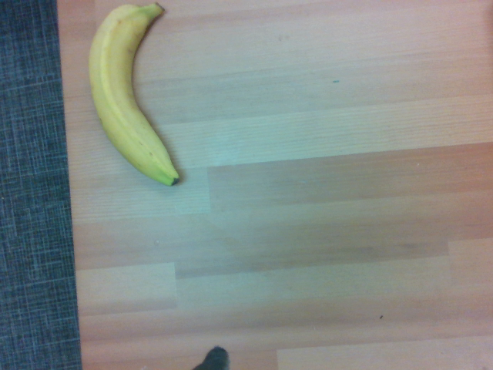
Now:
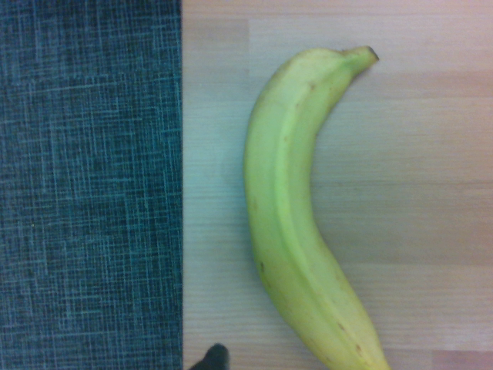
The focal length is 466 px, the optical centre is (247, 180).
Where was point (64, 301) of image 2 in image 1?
[31, 256]
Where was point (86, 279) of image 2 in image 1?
[48, 237]
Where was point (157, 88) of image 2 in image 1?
hidden
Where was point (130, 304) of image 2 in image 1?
hidden
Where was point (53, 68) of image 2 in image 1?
[11, 73]
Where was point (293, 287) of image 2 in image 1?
[115, 128]
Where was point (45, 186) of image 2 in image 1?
[11, 166]
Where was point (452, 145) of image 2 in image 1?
[210, 54]
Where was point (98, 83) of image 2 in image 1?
[47, 81]
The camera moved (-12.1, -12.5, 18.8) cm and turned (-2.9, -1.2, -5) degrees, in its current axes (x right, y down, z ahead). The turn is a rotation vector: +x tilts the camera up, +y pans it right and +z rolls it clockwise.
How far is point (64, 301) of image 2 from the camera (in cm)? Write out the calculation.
In image 1: (31, 256)
Lens distortion: small
With the camera's turn undone = (31, 256) rotated by (2.9, 1.2, 5) degrees = (39, 213)
Shift in y = 213 - 301 = -88 px
Pixels from centre = 213 - 180 = 33 px
Depth = (focal length · move down - pixels from centre · move ahead) / shift = (466 · (-12.5) - 33 · 18.8) / (-88) = (-5825 - 620.4) / (-88) = -6445.4 / (-88) = 73.2 cm
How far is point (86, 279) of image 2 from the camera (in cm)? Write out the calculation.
In image 1: (48, 237)
Lens distortion: small
With the camera's turn undone = (48, 237) rotated by (2.9, 1.2, 5) degrees = (57, 196)
Shift in y = 196 - 279 = -83 px
Pixels from centre = 196 - 180 = 16 px
Depth = (focal length · move down - pixels from centre · move ahead) / shift = (466 · (-12.5) - 16 · 18.8) / (-83) = (-5825 - 300.8) / (-83) = -6125.8 / (-83) = 73.8 cm
